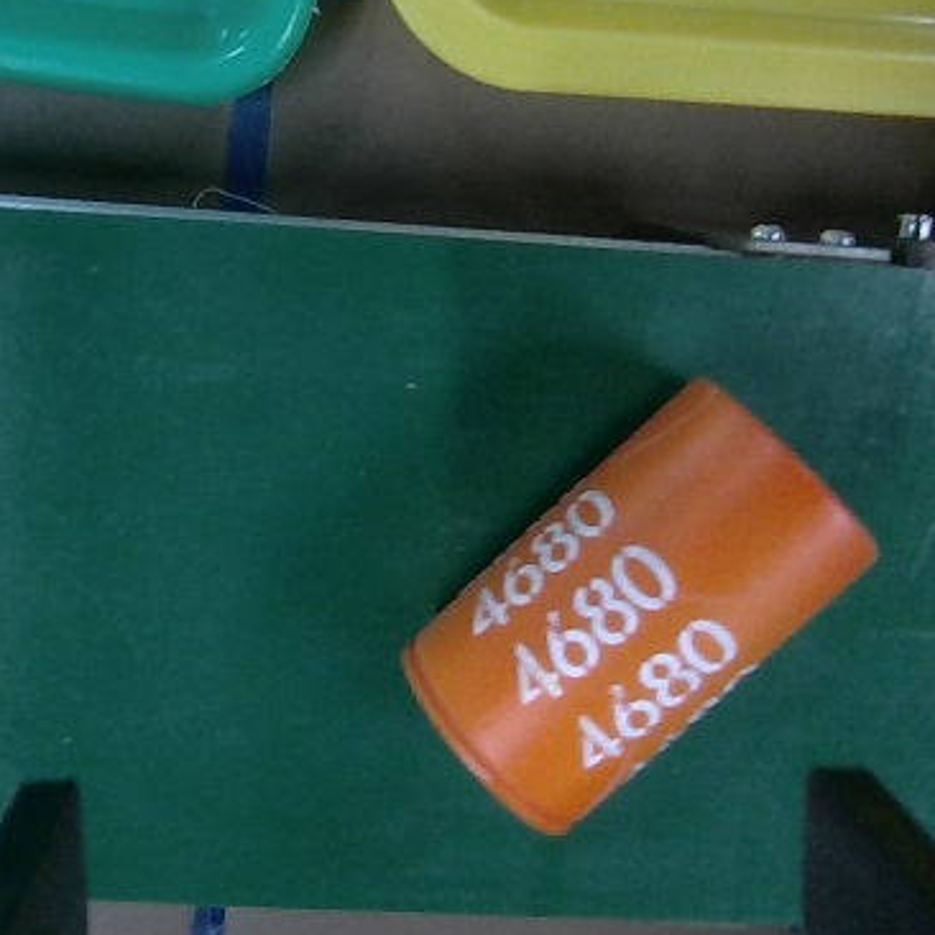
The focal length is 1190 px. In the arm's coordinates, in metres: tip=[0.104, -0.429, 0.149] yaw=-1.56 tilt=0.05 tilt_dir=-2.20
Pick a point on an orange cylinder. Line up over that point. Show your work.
Orange cylinder: at (703, 545)
Where the gripper would land: (389, 598)
Gap right in the picture ≈ 0.054 m
Gap up in the picture ≈ 0.018 m
Picture right, in the arm's axes = (cos(yaw), sin(yaw)) = (cos(-1.56), sin(-1.56)) = (0.011, -1.000)
Picture up, in the arm's axes = (-sin(yaw), cos(yaw)) = (1.000, 0.011)
Move = gap right × picture right + gap up × picture up = 0.054 × (0.011, -1.000) + 0.018 × (1.000, 0.011) = (0.019, -0.054) m
Target = tip + move = (0.104, -0.429) + (0.019, -0.054) = (0.123, -0.483) m
Distance to move = √(0.019² + (-0.054)²) = 0.057 m
Lined up before the move (within 0.02 m)? 0.057 ≥ 0.02, so no
